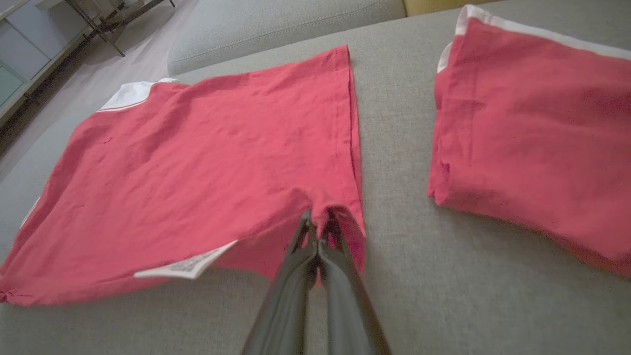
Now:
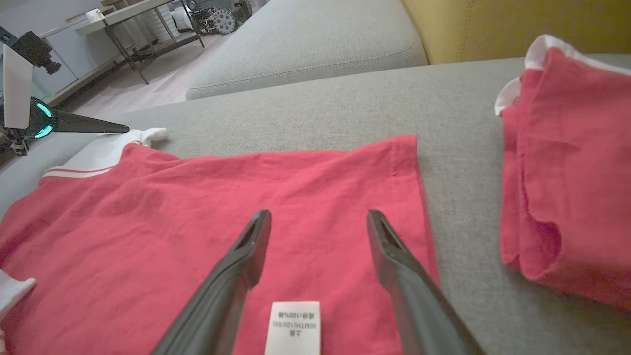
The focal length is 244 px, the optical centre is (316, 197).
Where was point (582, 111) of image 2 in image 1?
[493, 72]
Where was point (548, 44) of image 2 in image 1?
[468, 14]
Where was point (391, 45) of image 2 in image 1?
out of view
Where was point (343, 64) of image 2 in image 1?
[319, 22]
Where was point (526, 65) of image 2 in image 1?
[457, 30]
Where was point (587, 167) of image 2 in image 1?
[488, 119]
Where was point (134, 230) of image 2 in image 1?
[153, 201]
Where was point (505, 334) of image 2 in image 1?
[427, 243]
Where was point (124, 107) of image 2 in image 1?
[105, 83]
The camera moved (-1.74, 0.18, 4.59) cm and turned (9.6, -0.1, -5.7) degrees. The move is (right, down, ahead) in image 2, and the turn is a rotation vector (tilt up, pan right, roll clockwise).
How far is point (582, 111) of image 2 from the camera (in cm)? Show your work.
Match in image 1: (493, 72)
Lens distortion: too large to triangulate
Depth by eye ≈ 12.2 cm
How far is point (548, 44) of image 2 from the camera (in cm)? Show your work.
Match in image 1: (468, 14)
Lens distortion: too large to triangulate
Depth by eye ≈ 13.1 cm
